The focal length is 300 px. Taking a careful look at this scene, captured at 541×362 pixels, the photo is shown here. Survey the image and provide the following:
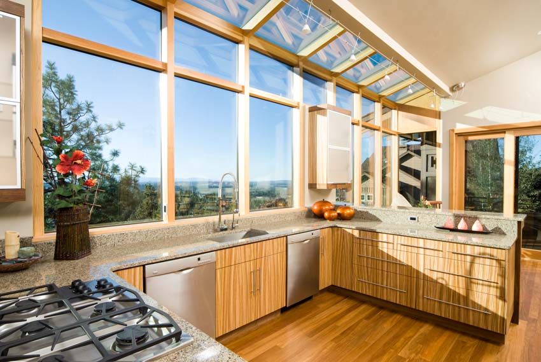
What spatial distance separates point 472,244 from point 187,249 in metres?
2.39

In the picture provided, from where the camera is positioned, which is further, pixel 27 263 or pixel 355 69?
pixel 355 69

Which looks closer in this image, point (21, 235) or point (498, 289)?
point (21, 235)

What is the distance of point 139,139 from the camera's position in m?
2.62

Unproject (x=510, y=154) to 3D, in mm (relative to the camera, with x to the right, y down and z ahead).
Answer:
(4289, -466, 5348)

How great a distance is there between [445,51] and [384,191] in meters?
2.73

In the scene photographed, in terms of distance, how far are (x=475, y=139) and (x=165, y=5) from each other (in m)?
5.87

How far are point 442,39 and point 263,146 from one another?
2696 mm

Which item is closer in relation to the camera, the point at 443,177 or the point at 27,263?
the point at 27,263

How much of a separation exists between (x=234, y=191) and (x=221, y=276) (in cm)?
122

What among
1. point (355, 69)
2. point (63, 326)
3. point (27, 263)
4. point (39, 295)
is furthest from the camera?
point (355, 69)

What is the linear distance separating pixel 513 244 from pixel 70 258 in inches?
138

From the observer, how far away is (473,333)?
2668 mm

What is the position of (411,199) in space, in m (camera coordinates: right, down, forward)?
(3.04, 0.40, 6.47)

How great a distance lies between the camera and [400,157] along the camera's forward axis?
6453 mm

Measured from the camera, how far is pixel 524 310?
315cm

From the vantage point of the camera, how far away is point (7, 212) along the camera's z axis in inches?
74.6

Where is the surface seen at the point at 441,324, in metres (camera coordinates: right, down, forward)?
(1.62, 1.36, 2.84)

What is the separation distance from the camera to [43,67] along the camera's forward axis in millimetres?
2123

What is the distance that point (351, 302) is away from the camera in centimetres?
336

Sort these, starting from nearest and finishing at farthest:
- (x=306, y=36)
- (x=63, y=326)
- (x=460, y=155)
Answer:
(x=63, y=326) → (x=306, y=36) → (x=460, y=155)

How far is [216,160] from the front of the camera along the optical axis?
3246 millimetres

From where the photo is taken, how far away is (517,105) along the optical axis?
5262 mm
